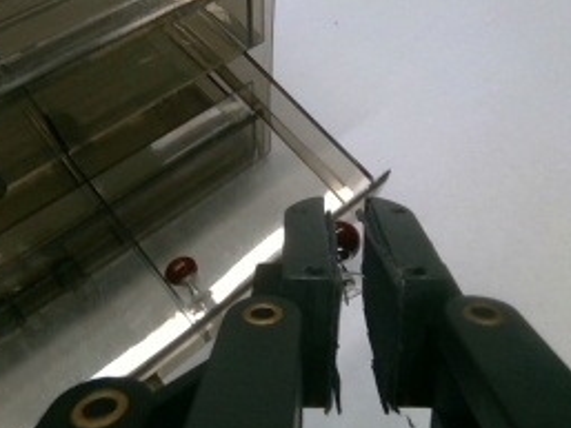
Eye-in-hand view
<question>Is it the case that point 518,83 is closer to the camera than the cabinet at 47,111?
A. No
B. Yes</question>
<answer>A</answer>
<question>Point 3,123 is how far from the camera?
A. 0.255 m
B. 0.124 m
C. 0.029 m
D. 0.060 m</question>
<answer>B</answer>
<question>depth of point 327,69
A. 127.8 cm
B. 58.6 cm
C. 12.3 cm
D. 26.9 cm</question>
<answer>D</answer>
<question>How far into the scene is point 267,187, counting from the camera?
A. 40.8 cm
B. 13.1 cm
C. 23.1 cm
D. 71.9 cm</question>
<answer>C</answer>
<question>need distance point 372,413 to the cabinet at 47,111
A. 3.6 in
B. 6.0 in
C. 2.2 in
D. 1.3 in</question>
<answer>B</answer>
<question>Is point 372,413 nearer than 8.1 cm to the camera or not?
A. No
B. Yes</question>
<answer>A</answer>
